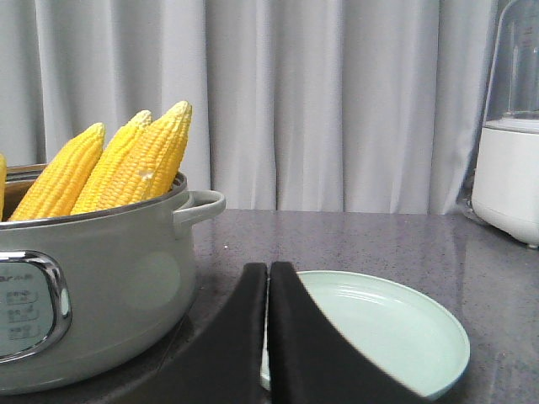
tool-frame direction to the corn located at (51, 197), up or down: Down
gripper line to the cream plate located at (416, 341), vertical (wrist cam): Down 18 cm
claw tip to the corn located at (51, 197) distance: 35 cm
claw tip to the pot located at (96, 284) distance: 21 cm
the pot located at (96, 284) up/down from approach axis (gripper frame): Down 9 cm
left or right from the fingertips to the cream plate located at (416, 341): Right
